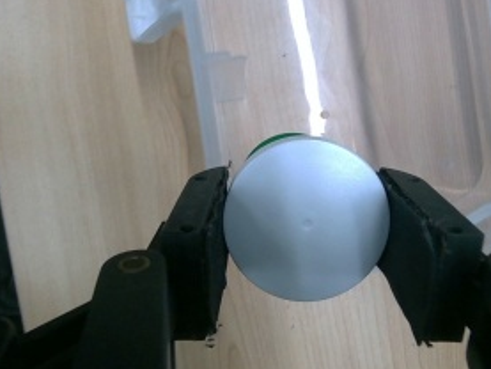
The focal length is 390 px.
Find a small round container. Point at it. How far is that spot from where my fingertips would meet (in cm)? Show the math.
Where the fingertips would meet: pixel (298, 203), depth ≈ 11.2 cm
Small round container: pixel (305, 217), depth ≈ 9.1 cm
Forward = object depth - fingertip depth = 9.1 - 11.2 = -2.1 cm
Right of the fingertips ≈ 0.0 cm
Down from the fingertips ≈ 0.2 cm
Straight-line distance = √(forward² + right² + down²) = √((-2.1)² + 0.0² + 0.2²) = 2.1 cm
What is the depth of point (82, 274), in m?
0.254
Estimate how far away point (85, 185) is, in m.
0.253
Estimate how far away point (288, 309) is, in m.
0.262
